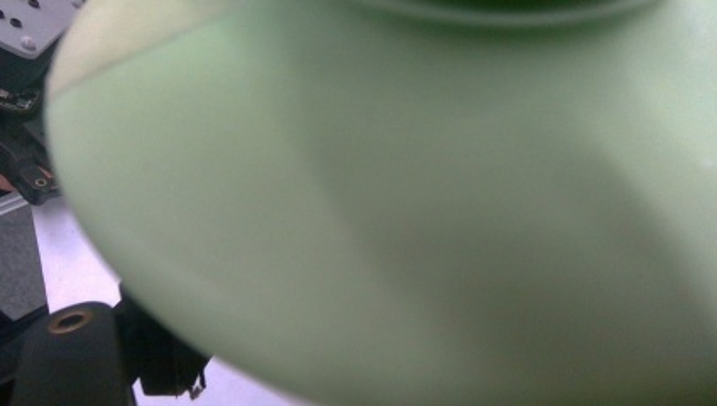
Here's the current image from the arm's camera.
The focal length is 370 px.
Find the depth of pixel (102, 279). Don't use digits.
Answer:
nine inches
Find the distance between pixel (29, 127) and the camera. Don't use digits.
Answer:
nine inches
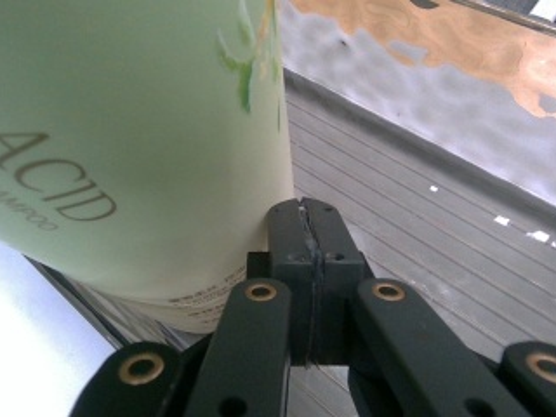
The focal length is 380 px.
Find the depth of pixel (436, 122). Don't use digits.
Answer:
seven inches
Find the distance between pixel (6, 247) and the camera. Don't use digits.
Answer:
seven inches
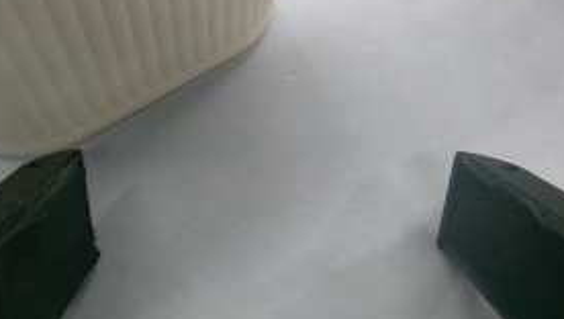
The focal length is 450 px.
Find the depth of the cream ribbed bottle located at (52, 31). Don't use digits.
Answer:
three inches
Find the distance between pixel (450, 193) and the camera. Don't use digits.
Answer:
four inches
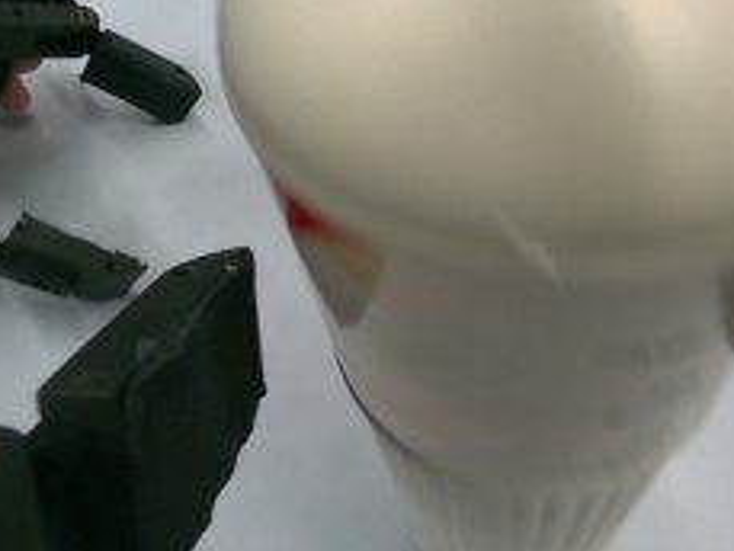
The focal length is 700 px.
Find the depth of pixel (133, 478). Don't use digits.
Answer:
three inches
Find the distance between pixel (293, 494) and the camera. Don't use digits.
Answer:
eight inches
